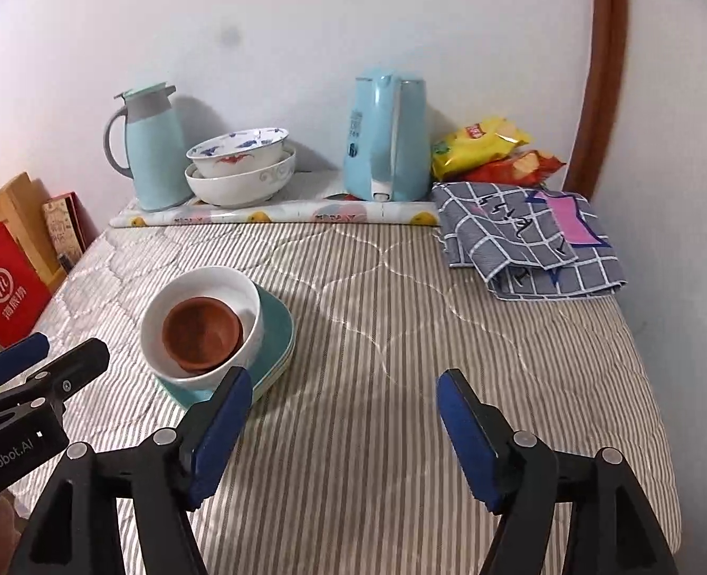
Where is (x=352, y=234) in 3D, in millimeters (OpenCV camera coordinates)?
(-2, -76, 466)

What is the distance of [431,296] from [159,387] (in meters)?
0.328

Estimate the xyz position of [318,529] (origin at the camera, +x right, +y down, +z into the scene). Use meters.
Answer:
(-0.026, 0.192, 0.205)

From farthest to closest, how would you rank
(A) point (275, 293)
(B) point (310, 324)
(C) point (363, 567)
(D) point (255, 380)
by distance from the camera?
1. (A) point (275, 293)
2. (B) point (310, 324)
3. (D) point (255, 380)
4. (C) point (363, 567)

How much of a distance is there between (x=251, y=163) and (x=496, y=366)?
43.3cm

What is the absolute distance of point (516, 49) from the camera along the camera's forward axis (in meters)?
0.425

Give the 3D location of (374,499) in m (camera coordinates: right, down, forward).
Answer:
(0.018, 0.172, 0.223)

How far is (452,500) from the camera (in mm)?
219

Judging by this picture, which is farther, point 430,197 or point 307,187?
point 307,187

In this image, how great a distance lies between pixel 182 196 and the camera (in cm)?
54.8

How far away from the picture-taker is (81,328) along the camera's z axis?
0.343 metres

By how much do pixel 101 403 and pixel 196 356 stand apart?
0.164 metres

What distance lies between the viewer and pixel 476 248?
35.8cm

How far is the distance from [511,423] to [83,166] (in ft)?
3.342

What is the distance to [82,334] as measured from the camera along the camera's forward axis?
33.6cm

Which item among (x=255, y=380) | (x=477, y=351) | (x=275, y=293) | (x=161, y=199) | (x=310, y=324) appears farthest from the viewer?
(x=161, y=199)

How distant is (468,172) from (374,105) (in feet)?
0.743

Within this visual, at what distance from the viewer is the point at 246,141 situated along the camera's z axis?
1.839ft

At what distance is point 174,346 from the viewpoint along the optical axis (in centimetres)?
25.2

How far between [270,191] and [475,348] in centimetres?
37.8

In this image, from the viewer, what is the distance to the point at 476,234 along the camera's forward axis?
364mm

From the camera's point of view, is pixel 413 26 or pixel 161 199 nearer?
pixel 413 26

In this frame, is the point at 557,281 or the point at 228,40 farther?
the point at 228,40
